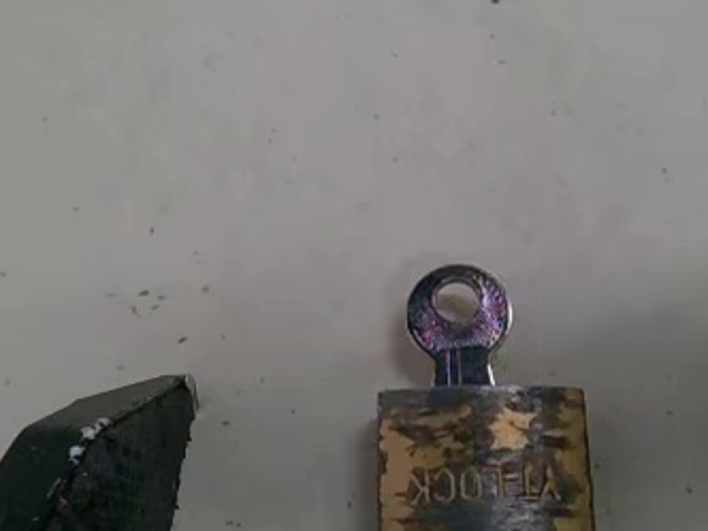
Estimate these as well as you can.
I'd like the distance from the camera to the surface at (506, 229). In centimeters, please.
The depth is 11.5 cm.
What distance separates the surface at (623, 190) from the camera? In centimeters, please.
It's 11.6 cm away.
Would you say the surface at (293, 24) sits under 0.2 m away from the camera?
yep
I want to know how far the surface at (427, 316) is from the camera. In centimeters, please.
I'd estimate 10.5 cm.
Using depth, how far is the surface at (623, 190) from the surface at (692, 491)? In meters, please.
0.042 m
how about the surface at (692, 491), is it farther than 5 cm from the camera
yep
